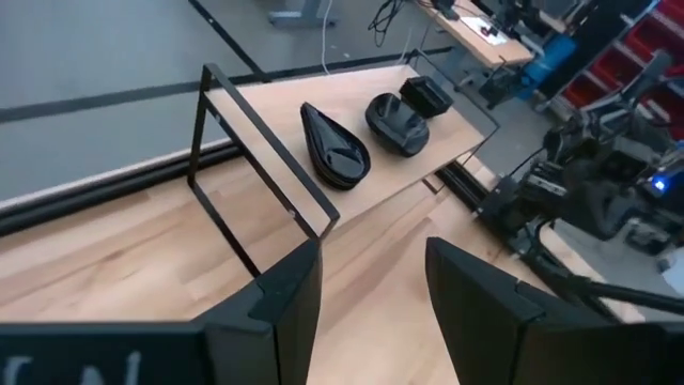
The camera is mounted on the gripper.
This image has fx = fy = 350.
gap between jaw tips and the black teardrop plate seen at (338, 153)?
237 millimetres
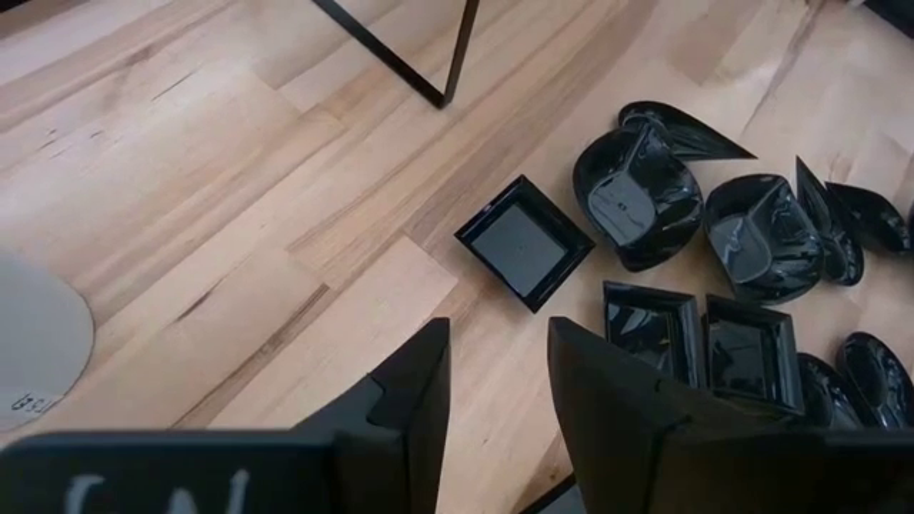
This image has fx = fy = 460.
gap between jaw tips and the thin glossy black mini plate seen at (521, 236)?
171 millimetres
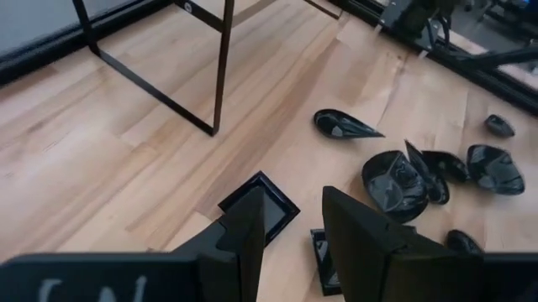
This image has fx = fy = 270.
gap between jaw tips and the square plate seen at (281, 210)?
185 millimetres
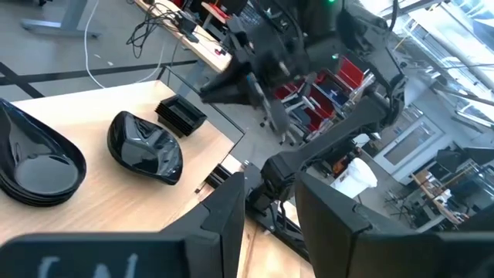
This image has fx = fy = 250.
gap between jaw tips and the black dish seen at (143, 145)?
209 millimetres
